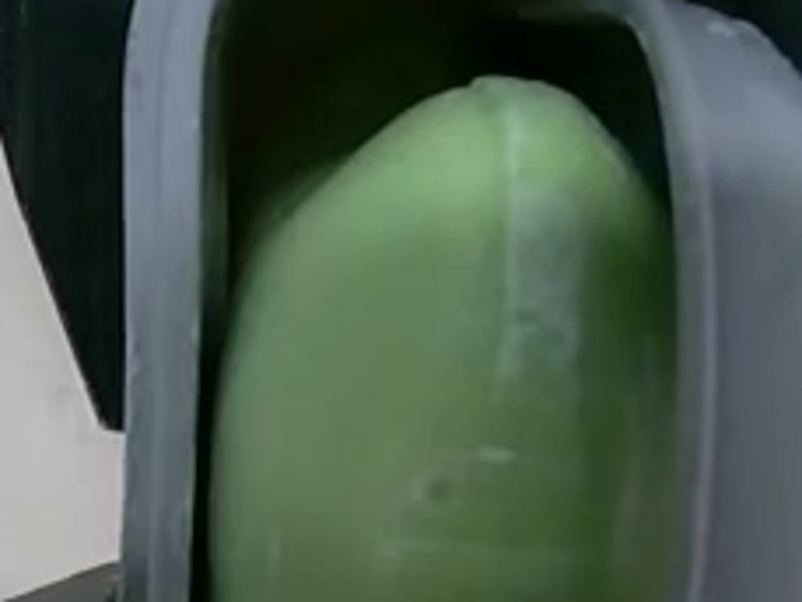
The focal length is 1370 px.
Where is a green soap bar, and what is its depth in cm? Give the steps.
Location: (453, 505)
Endpoints: (211, 514), (670, 514)
Size in pixels = 670 - 211 = 459 px
Real size: about 2.2 cm
Distance from the camera = focal length * real size / size in pixels = 1370 * 2.2 / 459 = 6.6 cm
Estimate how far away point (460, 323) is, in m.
0.063
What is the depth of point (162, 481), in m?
0.070
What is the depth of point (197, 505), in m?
0.072
